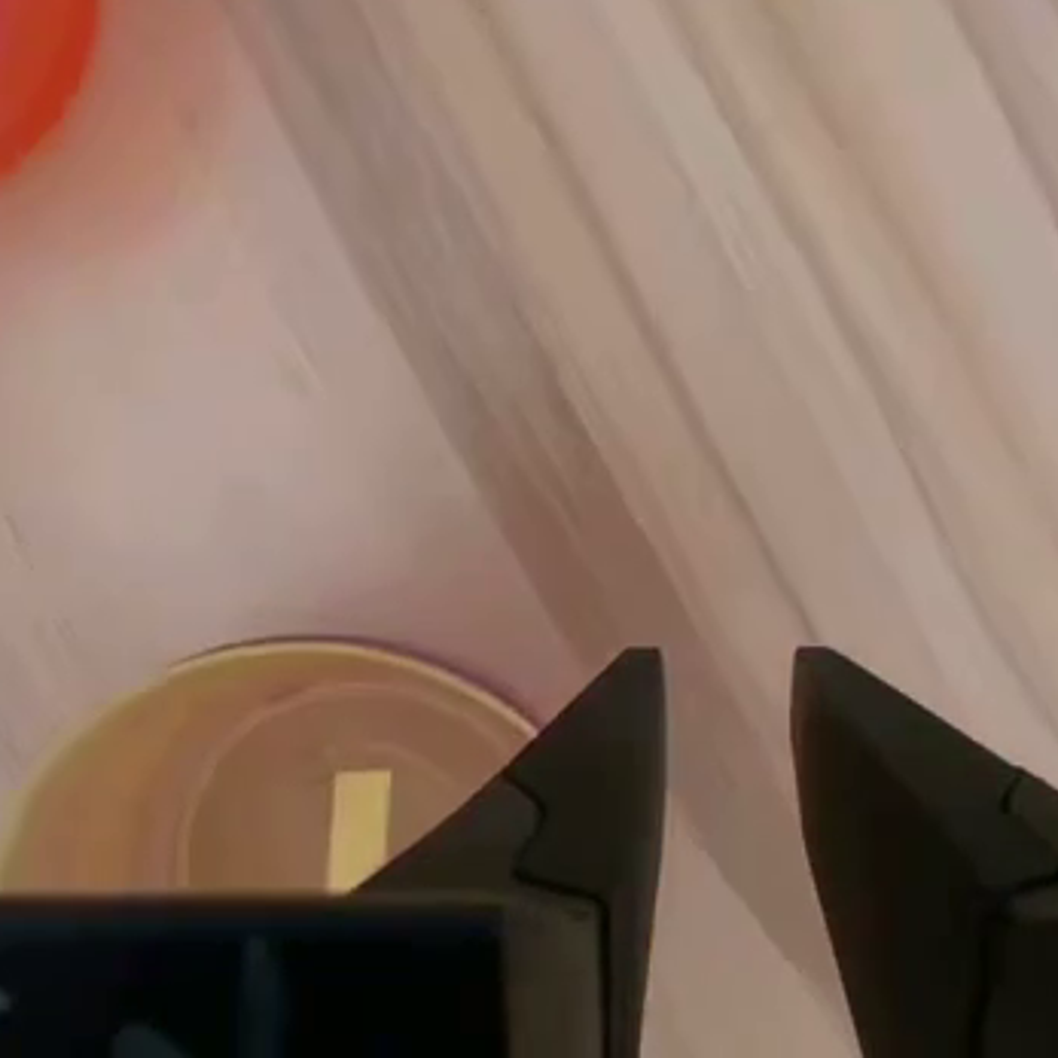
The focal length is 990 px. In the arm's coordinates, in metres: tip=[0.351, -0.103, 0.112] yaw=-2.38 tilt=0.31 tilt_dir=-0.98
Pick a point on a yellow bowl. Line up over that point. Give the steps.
Yellow bowl: at (260, 779)
Where the gripper would land: (669, 570)
Offset right in the image ~ -0.092 m
Offset up in the image ~ -0.047 m
Image right, in the arm's axes = (cos(yaw), sin(yaw)) = (cos(-2.38), sin(-2.38)) = (-0.724, -0.690)
Image up, in the arm's axes = (-sin(yaw), cos(yaw)) = (0.690, -0.724)
Move = offset right * image right + offset up * image up = -0.092 * (-0.724, -0.690) + (-0.047) * (0.690, -0.724) = (0.034, 0.098) m
Goal = tip + move = (0.351, -0.103) + (0.034, 0.098) = (0.385, -0.005) m
Distance to move = sqrt(0.034**2 + 0.098**2) = 0.104 m
Lined up before moving (within 0.02 m)? 0.104 >= 0.02, so no
